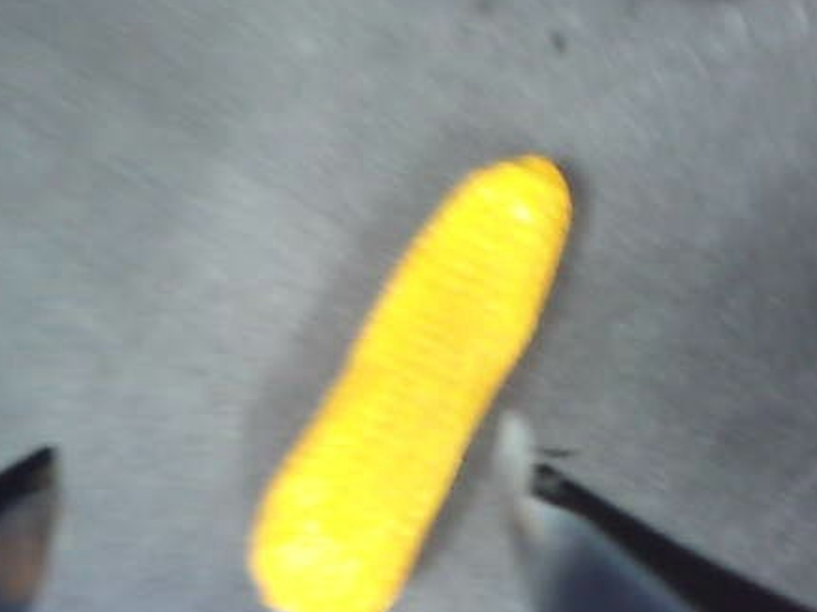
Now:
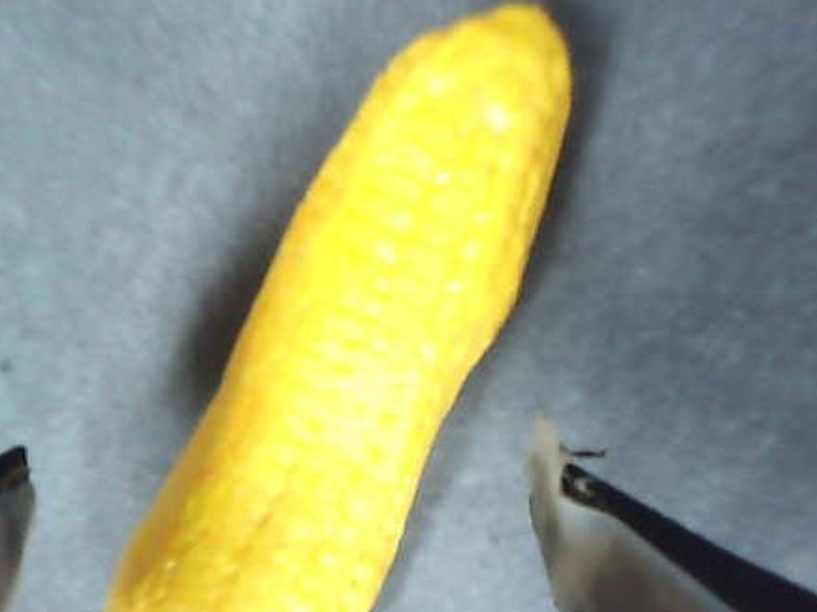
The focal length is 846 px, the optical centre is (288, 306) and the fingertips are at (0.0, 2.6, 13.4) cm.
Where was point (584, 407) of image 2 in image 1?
[581, 413]
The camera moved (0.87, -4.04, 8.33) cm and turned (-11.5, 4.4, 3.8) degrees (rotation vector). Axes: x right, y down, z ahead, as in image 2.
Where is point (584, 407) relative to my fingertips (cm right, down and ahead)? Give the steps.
Match in image 1: (581, 413)
Lens distortion: small
With the camera's turn undone = (581, 413) rotated by (11.5, -4.4, -3.8) degrees = (510, 225)
Parallax in y = 225 - 407 = -182 px
Pixels from centre = 225 - 306 = -81 px
Depth = (focal length * move down - pixels from centre * move ahead) / parallax = (846 * (-4.04) - (-81) * 8.33) / (-182) = (-3417.84 - (-674.73)) / (-182) = -2743.11 / (-182) = 15.1 cm
Right of the camera = (x - centre x) * depth / focal length = (584 - 288) * 15.1 / 846 = 5.3 cm
Down from the camera = (y - centre y) * depth / focal length = (407 - 306) * 15.1 / 846 = 1.8 cm
From the fingertips = (right, down, depth) - fingertips = (5.3, 1.8, 15.1) - (0.0, 2.6, 13.4) = (5.3, -0.8, 1.7) cm
Between the fingers? no
